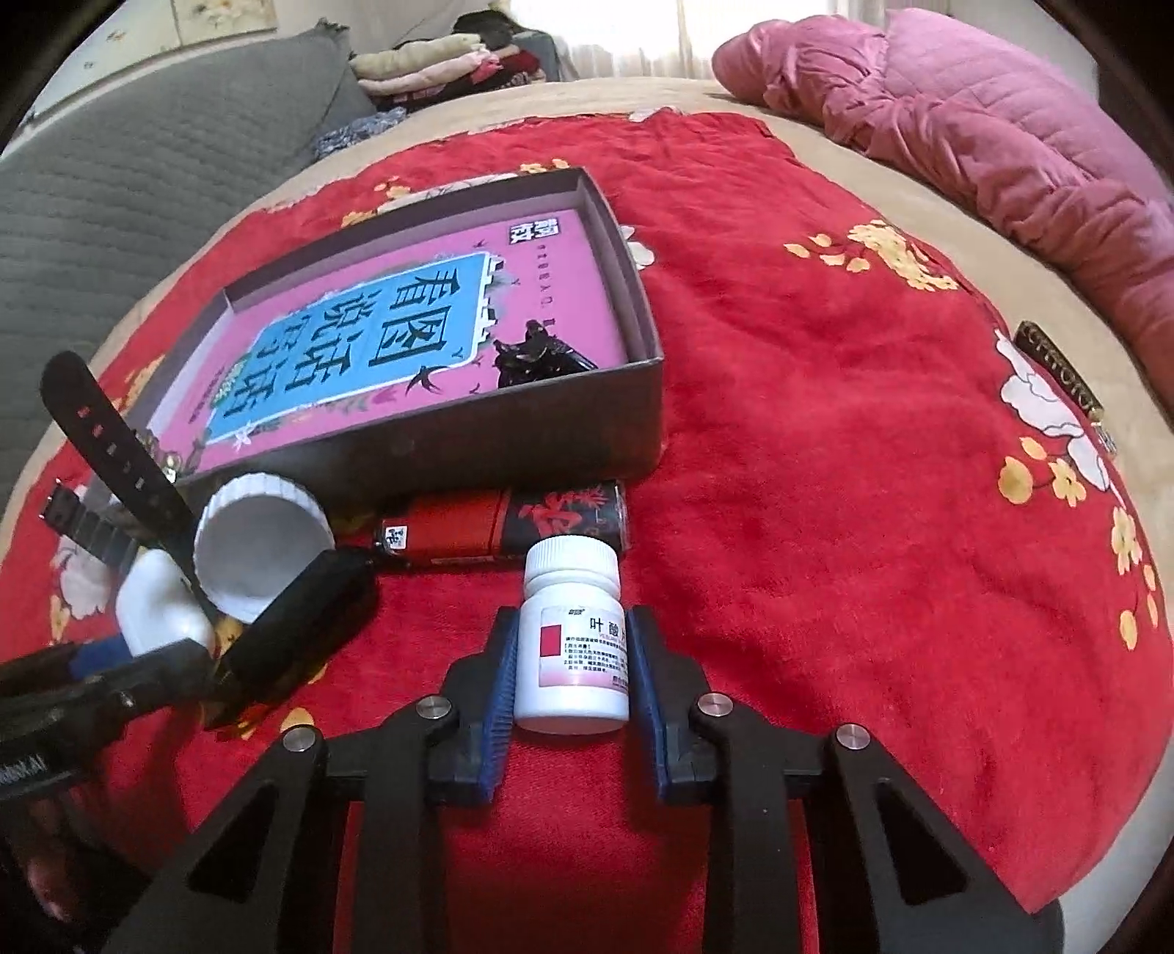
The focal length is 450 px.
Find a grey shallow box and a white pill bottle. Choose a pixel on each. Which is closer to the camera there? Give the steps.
Grey shallow box: at (593, 425), depth ≈ 12.5 cm
White pill bottle: at (572, 643), depth ≈ 9.5 cm
Comparison: 9.5 < 12.5
Answer: white pill bottle
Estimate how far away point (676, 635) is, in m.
0.112
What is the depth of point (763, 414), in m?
0.139
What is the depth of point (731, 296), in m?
0.185
